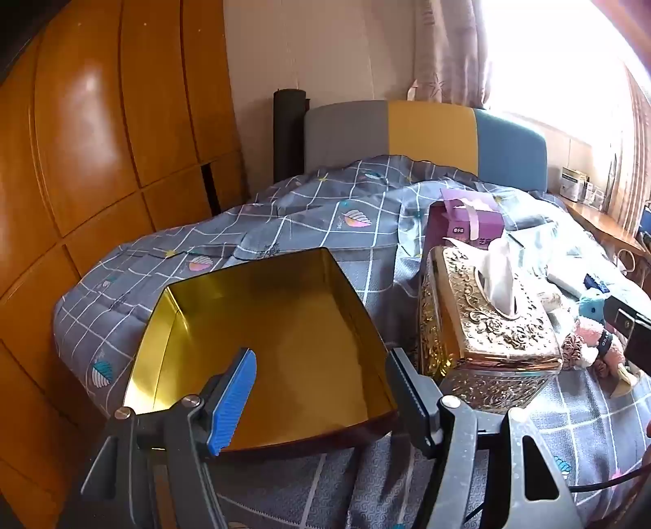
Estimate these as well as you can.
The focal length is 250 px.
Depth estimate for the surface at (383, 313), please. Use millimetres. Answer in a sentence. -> The camera sees the surface at (383, 313) at a depth of 322 mm.
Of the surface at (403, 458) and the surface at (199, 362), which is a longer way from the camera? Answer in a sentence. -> Between the surface at (403, 458) and the surface at (199, 362), the more distant from the lens is the surface at (199, 362).
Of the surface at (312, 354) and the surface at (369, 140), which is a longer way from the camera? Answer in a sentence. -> Looking at the surface at (312, 354) and the surface at (369, 140), the one further back is the surface at (369, 140).
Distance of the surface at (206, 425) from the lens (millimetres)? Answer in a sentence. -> The camera sees the surface at (206, 425) at a depth of 63 mm.
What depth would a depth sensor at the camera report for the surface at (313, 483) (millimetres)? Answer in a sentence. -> The distance between the lens and the surface at (313, 483) is 165 mm.
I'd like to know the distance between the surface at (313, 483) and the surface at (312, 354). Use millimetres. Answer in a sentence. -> The segment joining the surface at (313, 483) and the surface at (312, 354) has a length of 154 mm.
